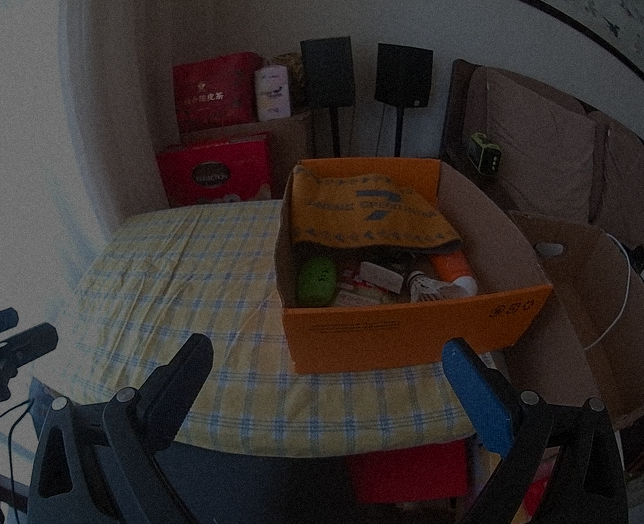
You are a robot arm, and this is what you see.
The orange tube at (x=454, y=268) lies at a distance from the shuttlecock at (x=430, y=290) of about 3.2 in.
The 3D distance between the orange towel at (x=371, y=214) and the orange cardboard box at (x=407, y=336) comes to 6.6 in.
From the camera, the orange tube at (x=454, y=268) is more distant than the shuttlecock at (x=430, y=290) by 2.2 in.
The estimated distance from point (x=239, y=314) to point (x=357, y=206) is 7.5 in.
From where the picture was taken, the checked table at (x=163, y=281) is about 13.6 in away.
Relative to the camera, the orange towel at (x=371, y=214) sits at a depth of 12.8 in.
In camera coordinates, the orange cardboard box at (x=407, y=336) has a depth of 8.1 in.
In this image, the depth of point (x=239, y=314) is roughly 11.9 in.
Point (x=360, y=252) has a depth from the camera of 14.1 in.
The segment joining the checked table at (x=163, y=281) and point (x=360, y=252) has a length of 10.8 in.
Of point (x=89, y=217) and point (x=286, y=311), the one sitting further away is point (x=89, y=217).
